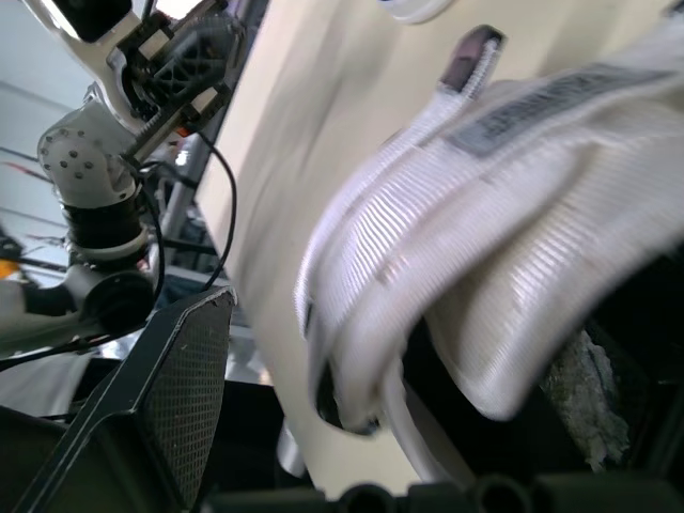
If I'm looking through this camera, how far away is the point at (98, 253)?
Around 34.6 centimeters

What's the depth of the point at (499, 371) in this frame?
Around 6.7 centimeters

By how much does the camera's distance to the point at (81, 258) exceed its distance to the point at (523, 387)?
Around 28.5 centimeters

what's the real distance the point at (81, 258) to the point at (125, 377)
Around 34.4 centimeters

What's the 3D distance the point at (98, 253) to the point at (523, 387)?
Around 36.6 centimeters

